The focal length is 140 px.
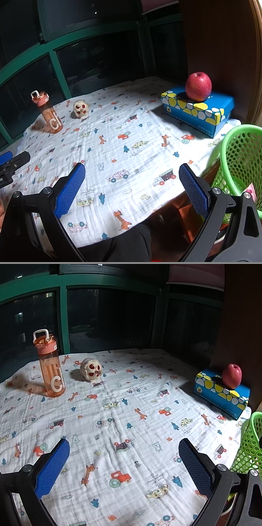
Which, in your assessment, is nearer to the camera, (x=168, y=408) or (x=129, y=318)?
(x=168, y=408)

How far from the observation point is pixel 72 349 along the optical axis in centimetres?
62.5

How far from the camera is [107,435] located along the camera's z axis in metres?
0.323

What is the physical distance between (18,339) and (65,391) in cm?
36.7

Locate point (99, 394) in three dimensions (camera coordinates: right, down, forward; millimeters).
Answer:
(-106, -2, 455)

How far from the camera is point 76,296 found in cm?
47.9

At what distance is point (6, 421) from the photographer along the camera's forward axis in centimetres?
30.3

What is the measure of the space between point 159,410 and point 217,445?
20.7 cm

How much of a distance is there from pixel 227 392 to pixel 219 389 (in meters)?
0.033

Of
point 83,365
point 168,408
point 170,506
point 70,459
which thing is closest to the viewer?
point 170,506

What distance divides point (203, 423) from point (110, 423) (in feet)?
0.923

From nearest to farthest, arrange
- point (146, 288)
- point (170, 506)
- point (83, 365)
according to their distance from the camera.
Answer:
point (170, 506)
point (83, 365)
point (146, 288)

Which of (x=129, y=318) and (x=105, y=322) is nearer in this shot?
(x=105, y=322)

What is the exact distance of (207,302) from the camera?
524 millimetres

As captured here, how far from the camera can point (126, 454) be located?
284mm

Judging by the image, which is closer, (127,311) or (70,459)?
(70,459)

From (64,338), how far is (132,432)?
1.732ft

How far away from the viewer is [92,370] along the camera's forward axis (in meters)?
0.488

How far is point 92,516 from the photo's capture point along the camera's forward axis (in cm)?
16.3

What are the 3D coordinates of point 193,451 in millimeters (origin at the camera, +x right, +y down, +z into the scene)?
(46, 41, 86)

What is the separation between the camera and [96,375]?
1.675 feet

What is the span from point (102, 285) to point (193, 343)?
60.4 cm

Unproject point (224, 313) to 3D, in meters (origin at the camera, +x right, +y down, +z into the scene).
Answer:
(0.410, -0.357, 0.407)
